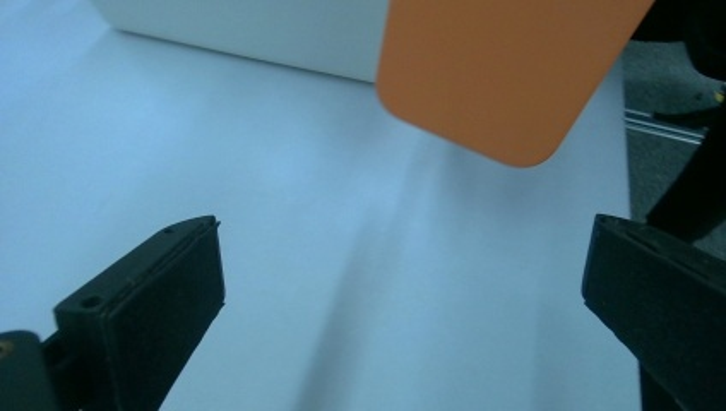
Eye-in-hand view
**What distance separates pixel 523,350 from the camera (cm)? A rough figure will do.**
17 cm

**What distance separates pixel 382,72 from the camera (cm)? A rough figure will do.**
15 cm

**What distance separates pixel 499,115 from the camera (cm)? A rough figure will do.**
14 cm

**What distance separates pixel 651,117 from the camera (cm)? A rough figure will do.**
115 cm

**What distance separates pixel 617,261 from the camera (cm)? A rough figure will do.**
7 cm

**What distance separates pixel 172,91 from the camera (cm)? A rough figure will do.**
26 cm

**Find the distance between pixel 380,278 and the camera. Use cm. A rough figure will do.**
19 cm

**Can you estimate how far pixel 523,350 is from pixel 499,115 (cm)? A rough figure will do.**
11 cm

